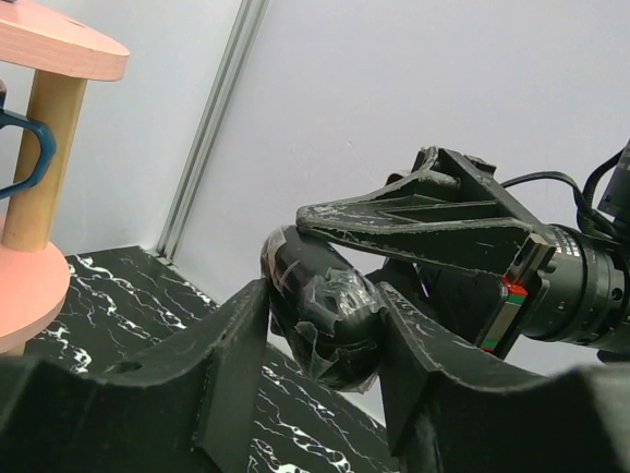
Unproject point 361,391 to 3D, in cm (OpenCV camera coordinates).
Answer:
(1.3, 4.4, 12.1)

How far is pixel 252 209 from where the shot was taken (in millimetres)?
763

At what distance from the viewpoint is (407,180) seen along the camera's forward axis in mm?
190

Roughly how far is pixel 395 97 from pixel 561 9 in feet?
0.771

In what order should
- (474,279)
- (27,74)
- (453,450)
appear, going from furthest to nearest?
(27,74) → (474,279) → (453,450)

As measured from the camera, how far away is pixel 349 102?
66.6 centimetres

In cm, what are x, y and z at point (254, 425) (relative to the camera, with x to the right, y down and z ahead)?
(-7.4, 23.2, 51.9)

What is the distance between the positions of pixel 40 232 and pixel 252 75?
50.8 centimetres

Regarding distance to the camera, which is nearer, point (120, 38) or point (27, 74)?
point (27, 74)

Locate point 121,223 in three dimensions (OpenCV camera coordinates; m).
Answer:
(-0.336, -0.022, 0.743)

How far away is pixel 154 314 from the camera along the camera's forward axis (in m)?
0.633

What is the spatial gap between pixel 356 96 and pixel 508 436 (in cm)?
65.9

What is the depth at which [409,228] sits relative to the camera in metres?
0.146

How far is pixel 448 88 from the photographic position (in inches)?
23.63

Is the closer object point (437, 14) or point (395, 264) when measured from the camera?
point (395, 264)

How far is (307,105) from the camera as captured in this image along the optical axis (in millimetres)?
696

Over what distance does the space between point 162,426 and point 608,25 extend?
0.659 meters

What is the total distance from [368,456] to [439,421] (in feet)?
1.816

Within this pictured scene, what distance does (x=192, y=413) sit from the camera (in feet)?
0.200

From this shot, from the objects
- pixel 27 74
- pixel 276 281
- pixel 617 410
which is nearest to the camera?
pixel 617 410

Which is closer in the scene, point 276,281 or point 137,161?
point 276,281

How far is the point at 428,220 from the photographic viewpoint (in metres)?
0.167

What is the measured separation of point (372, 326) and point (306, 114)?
24.67 inches
